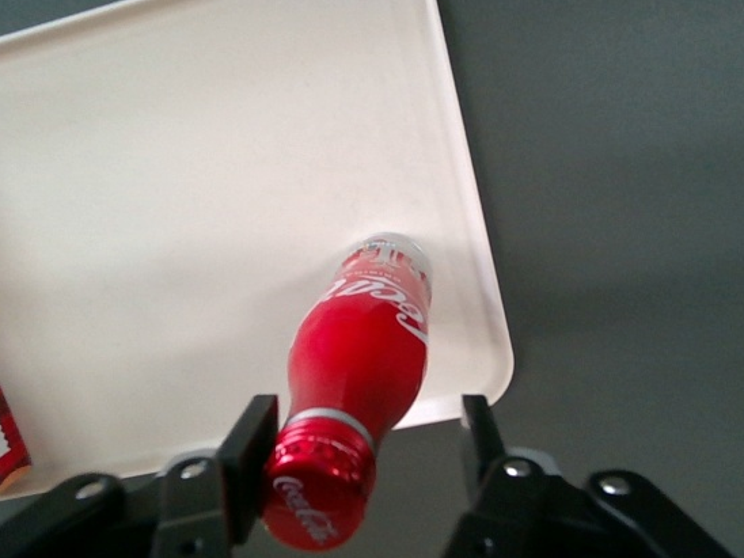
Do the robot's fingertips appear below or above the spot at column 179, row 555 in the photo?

above

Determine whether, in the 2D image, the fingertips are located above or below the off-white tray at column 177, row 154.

below

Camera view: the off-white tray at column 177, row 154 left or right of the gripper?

left

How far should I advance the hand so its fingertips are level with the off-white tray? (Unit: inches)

5.5

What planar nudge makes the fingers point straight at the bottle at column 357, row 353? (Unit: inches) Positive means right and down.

[-0.1, -0.7]

